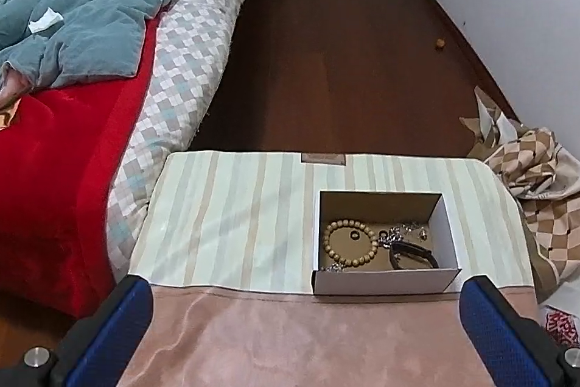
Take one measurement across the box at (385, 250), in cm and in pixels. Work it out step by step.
Real size ≈ 13.6 cm
Edge pixels: (385, 192), (385, 295)
Size in the image = 295 − 192 = 103 px
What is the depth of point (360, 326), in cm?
42.9
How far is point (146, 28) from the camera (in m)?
0.803
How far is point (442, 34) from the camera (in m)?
1.874
